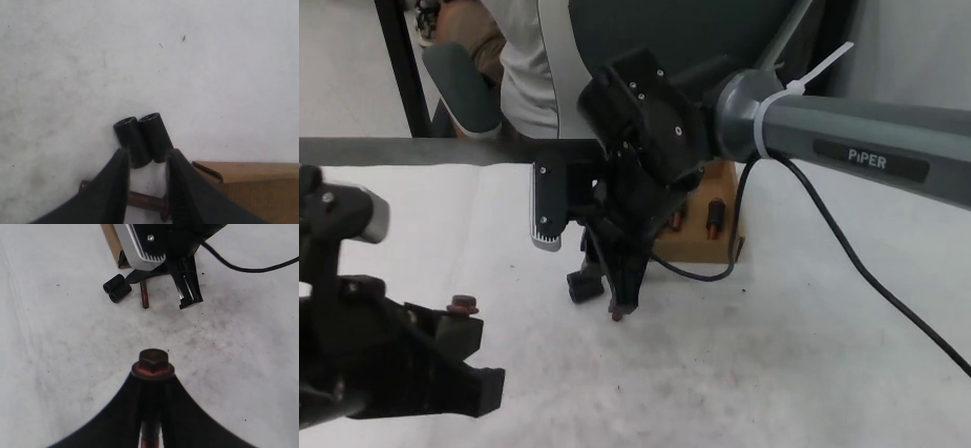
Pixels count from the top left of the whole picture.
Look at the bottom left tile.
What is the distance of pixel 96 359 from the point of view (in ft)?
1.012

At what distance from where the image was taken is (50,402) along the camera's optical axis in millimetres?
272

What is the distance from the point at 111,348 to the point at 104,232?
0.741 ft

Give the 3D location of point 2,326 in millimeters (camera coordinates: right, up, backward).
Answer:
(-193, -1, -306)

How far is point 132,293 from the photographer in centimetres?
37.5

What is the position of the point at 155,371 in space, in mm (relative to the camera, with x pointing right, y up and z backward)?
(2, -20, -100)

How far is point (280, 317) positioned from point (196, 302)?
251 mm

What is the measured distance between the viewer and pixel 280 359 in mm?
371

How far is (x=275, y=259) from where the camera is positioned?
500mm

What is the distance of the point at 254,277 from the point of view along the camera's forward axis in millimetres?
457

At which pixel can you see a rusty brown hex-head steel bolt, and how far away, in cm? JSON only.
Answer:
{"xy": [152, 363], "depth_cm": 9.8}

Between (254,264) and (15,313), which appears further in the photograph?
(254,264)

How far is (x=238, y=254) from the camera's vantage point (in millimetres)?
483

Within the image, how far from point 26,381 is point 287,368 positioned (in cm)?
37.3

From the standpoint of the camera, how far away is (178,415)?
0.077 m

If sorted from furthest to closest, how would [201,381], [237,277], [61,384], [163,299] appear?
[237,277]
[163,299]
[201,381]
[61,384]

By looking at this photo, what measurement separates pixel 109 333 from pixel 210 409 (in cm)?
17.3

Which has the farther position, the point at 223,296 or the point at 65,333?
the point at 223,296
